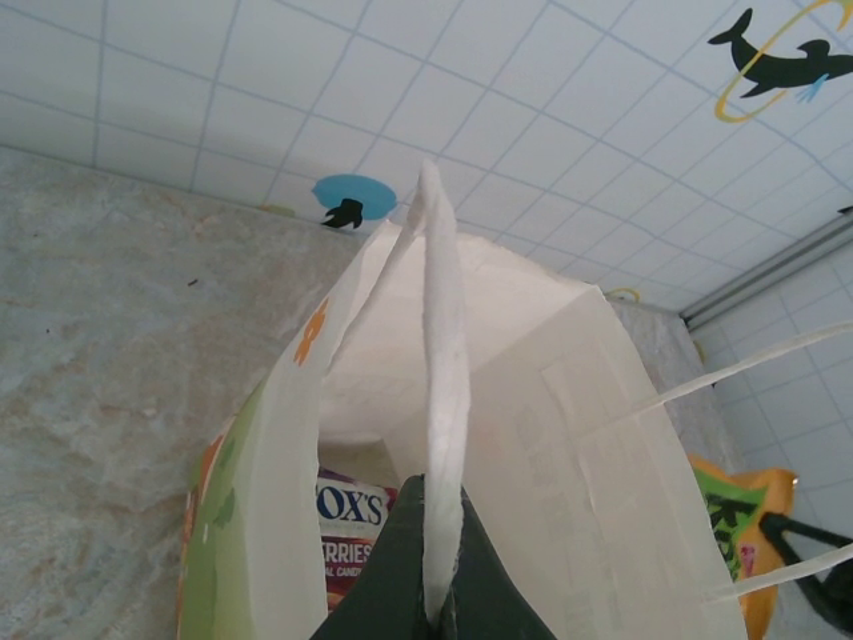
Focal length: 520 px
Prompt: Suppose the bag at pixel (581,487) and a cup placed at the exact middle of the image trade positions. Which way does the bag at pixel (581,487) travel, left or right?
Response: Left

Prompt: From the camera's view, which side of the packet at pixel (353,507), left or right, is nearer to the gripper?
Response: Right

